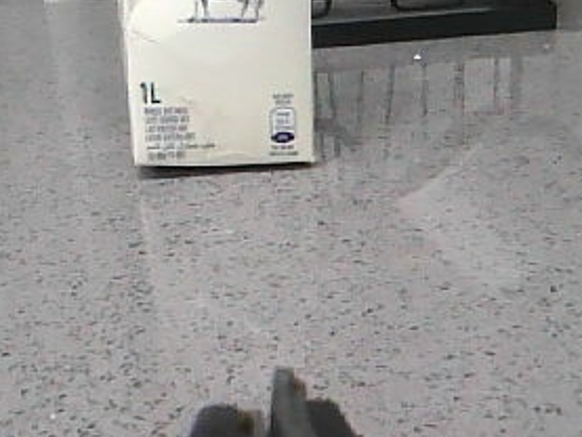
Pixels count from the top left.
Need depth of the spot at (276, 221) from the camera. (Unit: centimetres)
Maybe 38 centimetres.
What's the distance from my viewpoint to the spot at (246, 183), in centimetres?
41 centimetres from the camera.
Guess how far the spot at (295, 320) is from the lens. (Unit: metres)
That's 0.31 metres.
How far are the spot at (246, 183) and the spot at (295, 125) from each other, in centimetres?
approx 3 centimetres
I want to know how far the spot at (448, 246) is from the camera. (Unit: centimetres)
About 35 centimetres from the camera.
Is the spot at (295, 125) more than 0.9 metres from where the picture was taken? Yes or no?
No.
